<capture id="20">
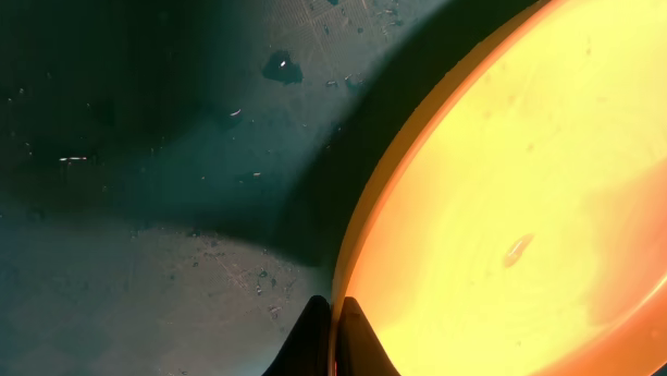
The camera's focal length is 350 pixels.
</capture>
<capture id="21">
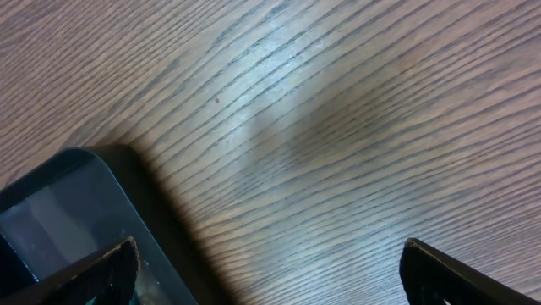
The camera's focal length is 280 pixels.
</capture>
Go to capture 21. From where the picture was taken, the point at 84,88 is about 220 millimetres away.
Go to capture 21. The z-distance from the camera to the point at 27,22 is 213 millimetres.
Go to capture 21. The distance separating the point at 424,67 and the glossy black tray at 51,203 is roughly 329 millimetres.
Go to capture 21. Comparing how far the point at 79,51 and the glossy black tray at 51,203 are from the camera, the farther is the glossy black tray at 51,203.
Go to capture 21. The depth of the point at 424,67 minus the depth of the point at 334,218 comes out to -35 millimetres.
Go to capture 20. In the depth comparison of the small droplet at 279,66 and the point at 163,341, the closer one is the small droplet at 279,66.
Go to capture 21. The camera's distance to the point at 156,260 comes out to 250 millimetres.
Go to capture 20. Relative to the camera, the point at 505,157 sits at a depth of 103 millimetres.
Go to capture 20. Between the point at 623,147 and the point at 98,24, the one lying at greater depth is the point at 623,147.
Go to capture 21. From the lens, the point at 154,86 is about 212 millimetres away.
